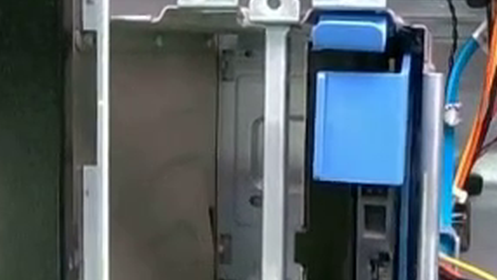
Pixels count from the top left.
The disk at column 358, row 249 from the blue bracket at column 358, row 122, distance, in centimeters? ~3.2 cm
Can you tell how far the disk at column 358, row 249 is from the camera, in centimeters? Somewhere near 16.9 cm.
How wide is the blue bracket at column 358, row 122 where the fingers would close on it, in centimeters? My estimate is 2.2 cm.
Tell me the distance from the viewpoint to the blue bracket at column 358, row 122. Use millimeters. Estimated at 162 mm.
